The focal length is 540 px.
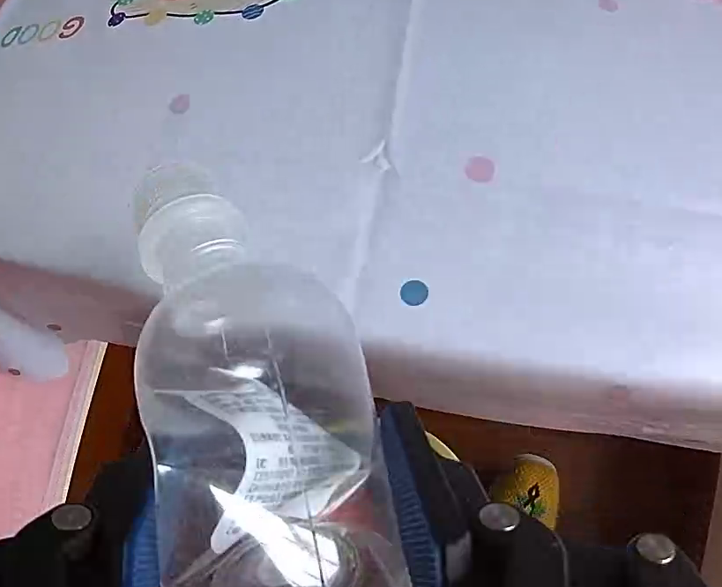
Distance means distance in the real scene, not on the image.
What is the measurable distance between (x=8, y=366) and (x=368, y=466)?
1.481 feet

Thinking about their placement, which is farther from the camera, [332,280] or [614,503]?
[614,503]

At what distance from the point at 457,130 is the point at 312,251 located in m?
0.08

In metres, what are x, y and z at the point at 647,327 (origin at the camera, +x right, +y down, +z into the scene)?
(0.105, 0.013, 0.180)

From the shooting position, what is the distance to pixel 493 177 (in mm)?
208

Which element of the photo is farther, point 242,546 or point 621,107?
point 621,107

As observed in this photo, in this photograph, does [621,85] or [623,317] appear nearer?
[623,317]

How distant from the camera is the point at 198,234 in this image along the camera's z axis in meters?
0.13

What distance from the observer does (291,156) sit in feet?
0.73

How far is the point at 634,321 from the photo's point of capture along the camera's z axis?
7.14 inches

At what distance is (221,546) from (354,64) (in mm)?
210

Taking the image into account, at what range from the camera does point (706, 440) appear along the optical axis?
0.627 ft

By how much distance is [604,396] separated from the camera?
180mm

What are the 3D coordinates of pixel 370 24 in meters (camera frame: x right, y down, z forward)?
(0.008, -0.131, 0.245)

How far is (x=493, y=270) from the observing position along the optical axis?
19.4 cm

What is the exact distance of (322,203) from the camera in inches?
8.35
